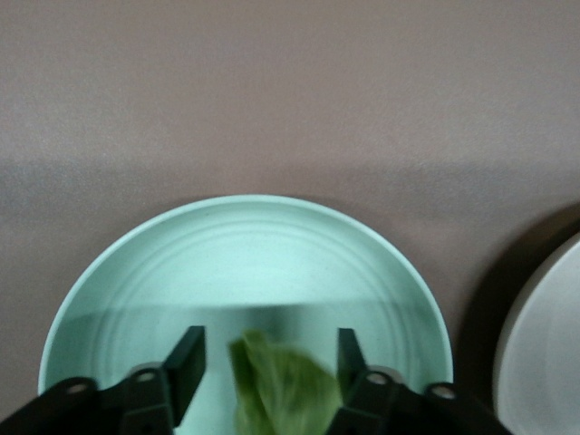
what is distance of the lettuce at column 283, row 385 to the camera
[centimetres]
16.1 cm.

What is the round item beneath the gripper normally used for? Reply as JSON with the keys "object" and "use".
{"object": "plate", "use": "serving or holding food"}

is the camera less than 30 cm away from point column 502, row 383
(yes/no)
Yes.

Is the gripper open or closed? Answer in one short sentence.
The gripper is open, with a gap between its two jaws.

depth from camera for point column 329, row 119
[centimetres]
17.6 cm.

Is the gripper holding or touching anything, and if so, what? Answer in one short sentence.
The leafy green item is between the gripper's jaws, but it isn't clear whether they are touching it.

Find the depth of the mint plate at column 245, row 241. [centimetres]
17.2 cm.

